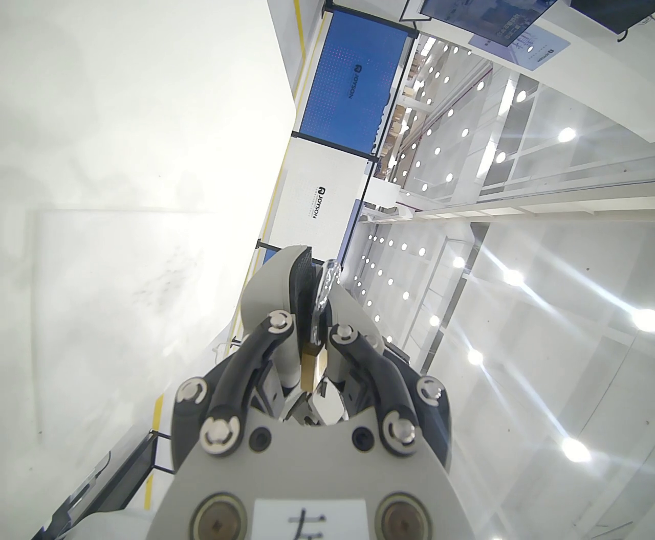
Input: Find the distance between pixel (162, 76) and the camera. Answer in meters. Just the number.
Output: 0.184
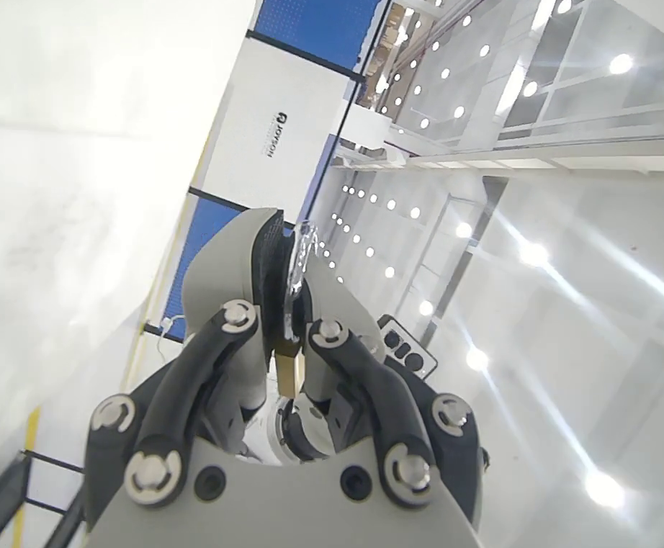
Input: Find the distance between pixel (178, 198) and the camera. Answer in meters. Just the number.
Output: 0.568
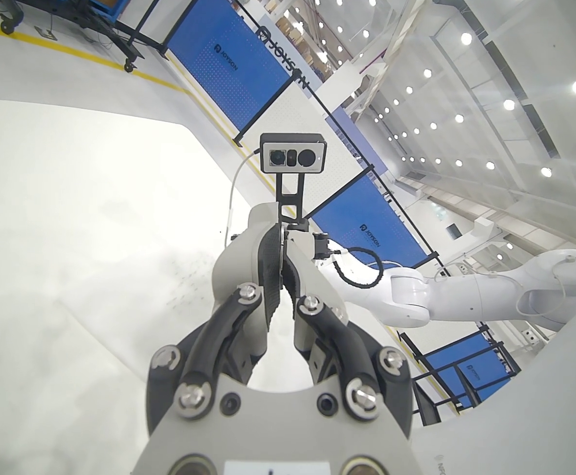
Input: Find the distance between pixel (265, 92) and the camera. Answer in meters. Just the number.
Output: 2.824
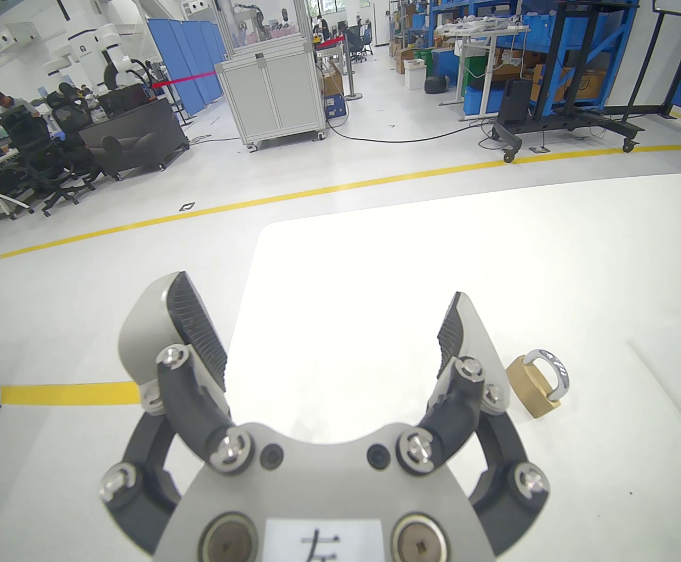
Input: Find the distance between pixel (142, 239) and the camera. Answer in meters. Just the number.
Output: 2.016
